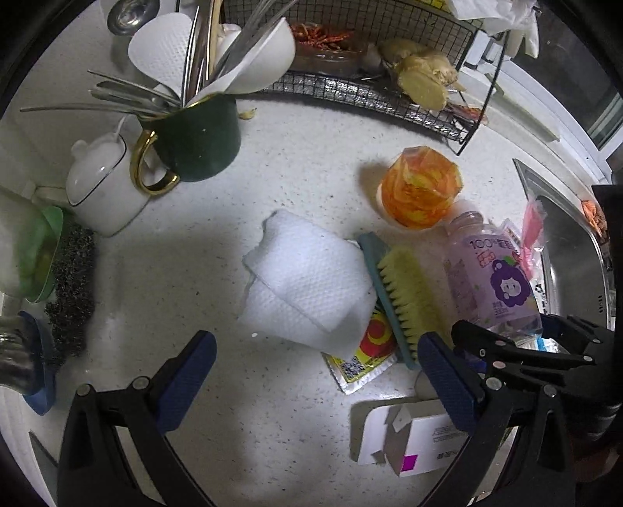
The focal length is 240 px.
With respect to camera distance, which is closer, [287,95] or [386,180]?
[386,180]

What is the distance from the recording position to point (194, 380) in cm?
7.7

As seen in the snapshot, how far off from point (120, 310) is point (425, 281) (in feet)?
0.751

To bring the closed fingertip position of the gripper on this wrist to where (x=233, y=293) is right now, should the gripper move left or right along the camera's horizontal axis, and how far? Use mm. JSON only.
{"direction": "left", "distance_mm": 55}

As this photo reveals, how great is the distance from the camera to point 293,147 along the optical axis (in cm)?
20.6

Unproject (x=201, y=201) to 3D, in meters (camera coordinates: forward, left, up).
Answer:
(0.179, 0.094, 0.053)

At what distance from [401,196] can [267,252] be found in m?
0.103

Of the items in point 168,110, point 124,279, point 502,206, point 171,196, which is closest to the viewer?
point 168,110

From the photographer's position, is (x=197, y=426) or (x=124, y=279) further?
(x=124, y=279)

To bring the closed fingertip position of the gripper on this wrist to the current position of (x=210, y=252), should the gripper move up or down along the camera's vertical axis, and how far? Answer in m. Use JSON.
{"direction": "up", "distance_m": 0.045}

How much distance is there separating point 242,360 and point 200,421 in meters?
0.057

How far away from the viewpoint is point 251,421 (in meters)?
0.129

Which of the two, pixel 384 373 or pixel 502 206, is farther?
pixel 502 206

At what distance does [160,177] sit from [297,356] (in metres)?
0.188

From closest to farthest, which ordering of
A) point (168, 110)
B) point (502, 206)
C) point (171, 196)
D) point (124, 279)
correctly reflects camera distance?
point (168, 110), point (124, 279), point (171, 196), point (502, 206)

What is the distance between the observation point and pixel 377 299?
0.519ft

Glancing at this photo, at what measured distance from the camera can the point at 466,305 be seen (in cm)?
14.9

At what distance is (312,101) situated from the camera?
23.5 centimetres

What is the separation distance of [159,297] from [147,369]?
55 millimetres

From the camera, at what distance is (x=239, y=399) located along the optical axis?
13.3 cm

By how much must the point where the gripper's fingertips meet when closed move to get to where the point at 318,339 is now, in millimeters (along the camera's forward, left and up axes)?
(15, -3, -11)

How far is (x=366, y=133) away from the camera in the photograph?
0.727 feet

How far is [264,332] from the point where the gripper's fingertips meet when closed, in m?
0.038

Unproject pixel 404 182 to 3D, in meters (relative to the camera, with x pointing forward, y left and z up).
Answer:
(0.149, -0.062, 0.057)

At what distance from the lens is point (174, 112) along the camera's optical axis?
4.69 inches

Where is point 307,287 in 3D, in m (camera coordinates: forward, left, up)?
(0.155, 0.004, -0.014)

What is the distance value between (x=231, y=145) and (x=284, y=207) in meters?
0.078
